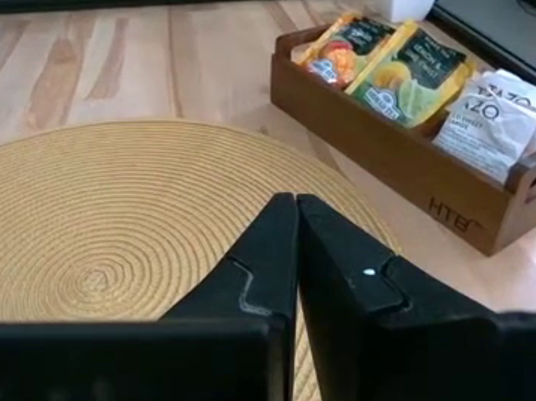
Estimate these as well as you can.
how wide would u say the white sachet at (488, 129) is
Looks like 50 mm.

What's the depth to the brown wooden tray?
The depth is 294 mm.

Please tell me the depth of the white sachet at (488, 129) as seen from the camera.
Close to 291 mm.

